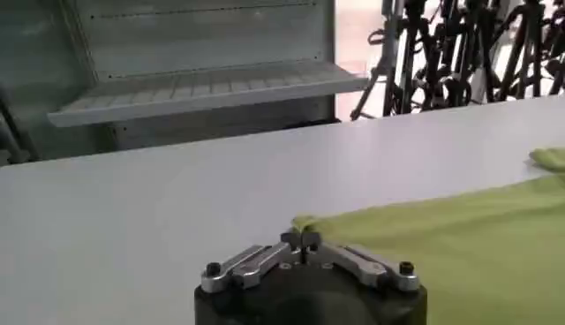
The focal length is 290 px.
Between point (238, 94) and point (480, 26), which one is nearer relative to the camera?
point (238, 94)

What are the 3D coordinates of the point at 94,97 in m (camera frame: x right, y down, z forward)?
(-0.582, -0.211, 0.888)

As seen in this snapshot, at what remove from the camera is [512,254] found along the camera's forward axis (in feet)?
0.648

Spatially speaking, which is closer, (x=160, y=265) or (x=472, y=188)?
(x=160, y=265)

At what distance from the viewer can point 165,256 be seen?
8.40 inches

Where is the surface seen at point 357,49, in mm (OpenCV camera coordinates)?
(313, -497, 1231)

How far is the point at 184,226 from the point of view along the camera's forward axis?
24.2cm

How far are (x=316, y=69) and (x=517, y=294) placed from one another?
3.187ft

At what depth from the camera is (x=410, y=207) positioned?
9.73 inches

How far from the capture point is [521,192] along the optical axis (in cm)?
25.8

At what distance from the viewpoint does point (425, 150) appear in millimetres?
339

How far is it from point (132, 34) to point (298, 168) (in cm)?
99.7

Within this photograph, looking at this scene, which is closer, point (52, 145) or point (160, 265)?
point (160, 265)

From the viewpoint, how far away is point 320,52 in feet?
3.911

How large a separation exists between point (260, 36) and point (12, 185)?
0.971 meters

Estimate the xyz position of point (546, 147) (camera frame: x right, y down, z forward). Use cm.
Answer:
(30.2, -2.1, 33.1)

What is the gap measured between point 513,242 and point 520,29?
1.385 metres

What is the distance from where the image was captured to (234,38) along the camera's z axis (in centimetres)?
109.2

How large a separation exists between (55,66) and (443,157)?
1.033 metres

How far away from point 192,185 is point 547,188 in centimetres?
33.3

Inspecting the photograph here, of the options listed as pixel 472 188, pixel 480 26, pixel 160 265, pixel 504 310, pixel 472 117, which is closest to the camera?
pixel 504 310

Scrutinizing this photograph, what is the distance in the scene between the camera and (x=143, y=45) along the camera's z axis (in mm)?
1034

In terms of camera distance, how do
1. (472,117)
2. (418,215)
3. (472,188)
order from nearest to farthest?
(418,215) < (472,188) < (472,117)
